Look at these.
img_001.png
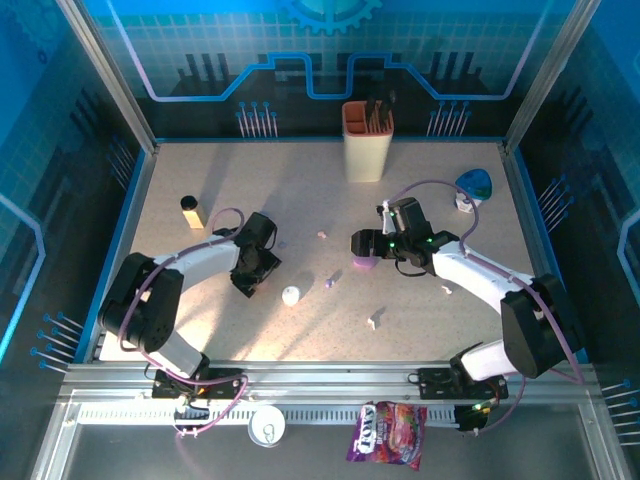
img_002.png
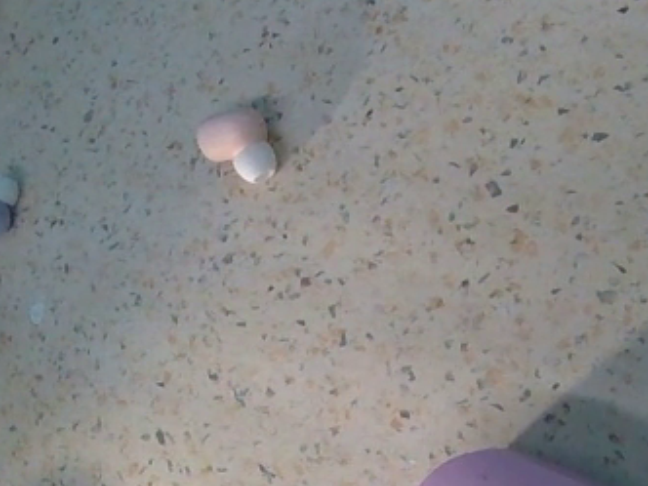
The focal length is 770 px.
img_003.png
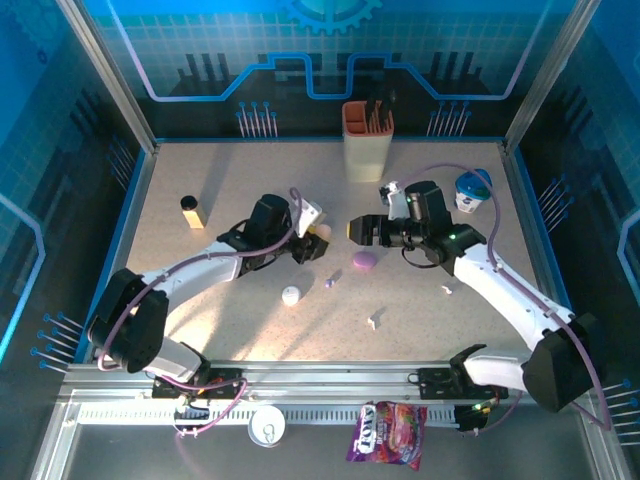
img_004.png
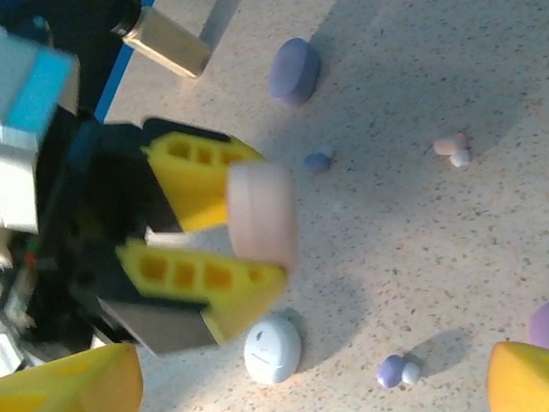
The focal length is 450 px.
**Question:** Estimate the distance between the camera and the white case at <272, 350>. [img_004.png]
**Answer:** 32.9 cm

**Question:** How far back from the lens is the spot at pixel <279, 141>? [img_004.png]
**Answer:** 41.5 cm

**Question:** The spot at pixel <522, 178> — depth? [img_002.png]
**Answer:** 19.2 cm

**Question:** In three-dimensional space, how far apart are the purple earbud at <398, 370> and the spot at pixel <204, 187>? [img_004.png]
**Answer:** 17.1 cm

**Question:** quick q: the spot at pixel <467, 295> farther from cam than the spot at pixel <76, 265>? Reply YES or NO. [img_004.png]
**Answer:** YES

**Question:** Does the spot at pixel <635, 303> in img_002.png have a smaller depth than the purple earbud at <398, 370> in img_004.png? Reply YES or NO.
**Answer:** YES

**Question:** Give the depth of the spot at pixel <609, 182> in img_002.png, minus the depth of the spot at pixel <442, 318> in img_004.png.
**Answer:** -9.5 cm

